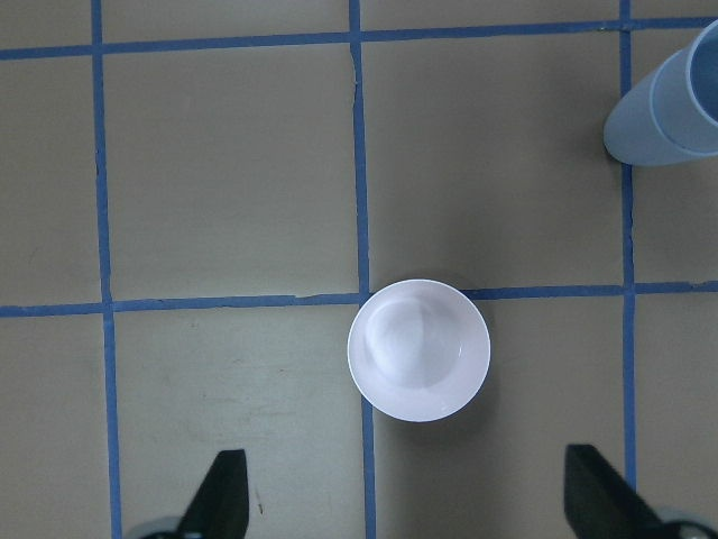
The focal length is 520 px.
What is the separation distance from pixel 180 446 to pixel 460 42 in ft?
1.495

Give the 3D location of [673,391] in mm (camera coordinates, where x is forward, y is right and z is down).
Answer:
(474, 284, 112)

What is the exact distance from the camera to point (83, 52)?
0.482 meters

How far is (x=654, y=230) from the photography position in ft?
1.545

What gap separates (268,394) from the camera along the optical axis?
0.485m

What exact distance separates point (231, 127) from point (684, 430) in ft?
1.646

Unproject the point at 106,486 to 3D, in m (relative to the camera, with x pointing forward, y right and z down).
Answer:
(0.491, -0.245, 0.207)

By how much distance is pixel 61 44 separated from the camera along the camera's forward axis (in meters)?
0.483

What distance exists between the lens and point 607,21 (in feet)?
1.532

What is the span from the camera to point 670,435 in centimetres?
47.5

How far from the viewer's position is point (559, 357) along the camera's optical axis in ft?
1.562

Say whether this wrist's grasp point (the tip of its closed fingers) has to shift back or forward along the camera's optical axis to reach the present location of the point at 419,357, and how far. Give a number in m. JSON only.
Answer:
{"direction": "forward", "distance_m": 0.317}

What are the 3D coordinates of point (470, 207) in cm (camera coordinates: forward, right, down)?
(47.5, 9.8, -5.6)

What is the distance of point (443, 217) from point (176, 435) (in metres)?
0.322

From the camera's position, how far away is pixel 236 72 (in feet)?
1.570

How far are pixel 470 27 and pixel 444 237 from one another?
19.2 cm

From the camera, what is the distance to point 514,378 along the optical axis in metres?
0.478

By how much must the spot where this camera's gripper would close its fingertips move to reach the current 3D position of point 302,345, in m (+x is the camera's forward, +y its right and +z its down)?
(0.322, -0.069, 0.013)

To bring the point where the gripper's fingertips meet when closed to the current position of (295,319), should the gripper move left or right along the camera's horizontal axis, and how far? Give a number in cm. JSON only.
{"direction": "left", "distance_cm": 7.5}

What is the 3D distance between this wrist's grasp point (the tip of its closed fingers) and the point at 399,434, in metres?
0.336

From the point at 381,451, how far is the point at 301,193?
25.1 centimetres

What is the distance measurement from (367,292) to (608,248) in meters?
0.223
